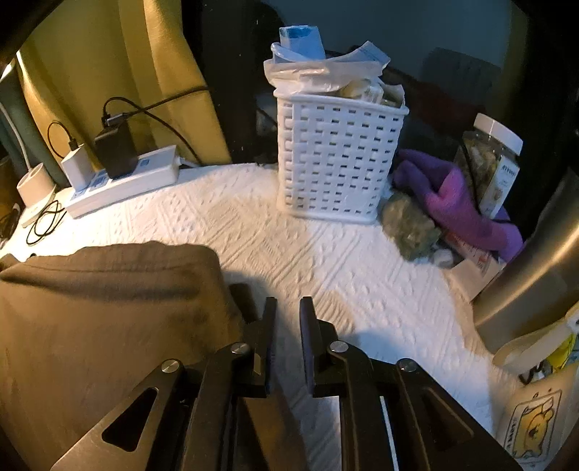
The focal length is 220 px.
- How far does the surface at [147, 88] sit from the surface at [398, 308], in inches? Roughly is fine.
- about 14 inches
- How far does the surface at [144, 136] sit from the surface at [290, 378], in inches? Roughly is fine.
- about 14 inches
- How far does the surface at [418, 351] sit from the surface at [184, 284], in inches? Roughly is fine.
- about 7 inches
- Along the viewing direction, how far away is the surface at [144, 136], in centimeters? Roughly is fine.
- about 25 centimeters
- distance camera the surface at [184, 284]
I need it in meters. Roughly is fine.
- about 0.15 meters
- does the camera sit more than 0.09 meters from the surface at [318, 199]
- yes
